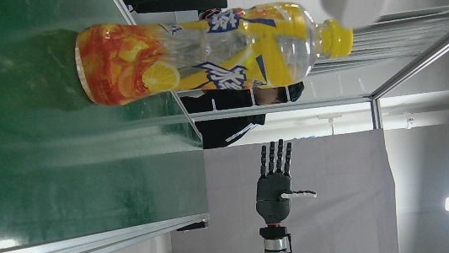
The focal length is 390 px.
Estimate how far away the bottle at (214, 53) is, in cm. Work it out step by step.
Actual size ≈ 5.9 cm
Edge pixels: (210, 18), (218, 88)
Apparent size = √((218 − 210)² + (88 − 18)²) = 70 px
Distance = focal length × actual size / apparent size = 390 × 5.9 / 70 = 32.9 cm
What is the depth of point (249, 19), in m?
0.328
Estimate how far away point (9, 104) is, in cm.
21.3
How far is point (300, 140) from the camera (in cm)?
163.6
